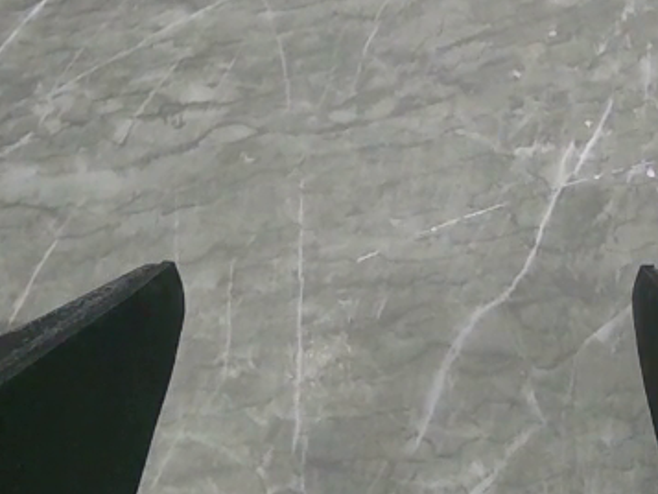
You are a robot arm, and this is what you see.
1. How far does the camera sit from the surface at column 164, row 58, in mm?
It's about 314mm away.
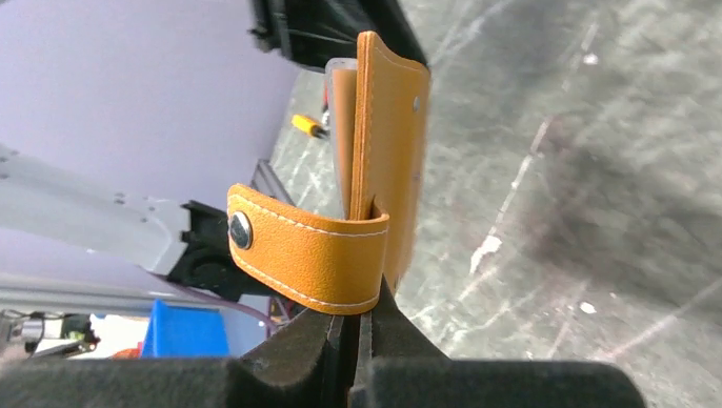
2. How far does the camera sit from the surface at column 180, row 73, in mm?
It's about 690mm away.
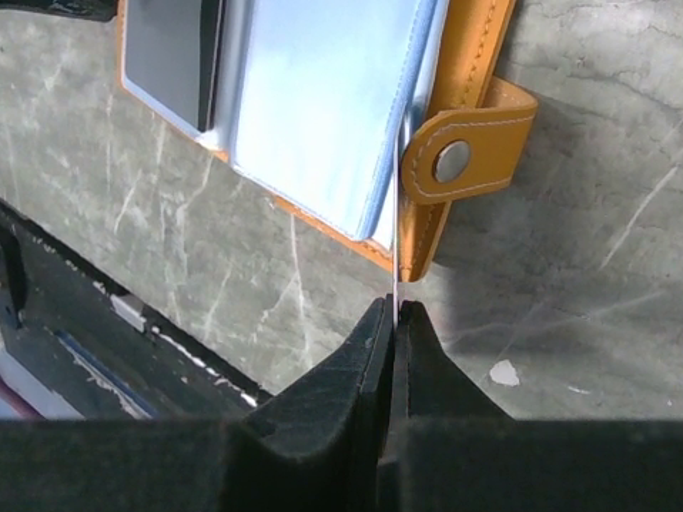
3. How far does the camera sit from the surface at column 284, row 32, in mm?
It's about 174mm away.
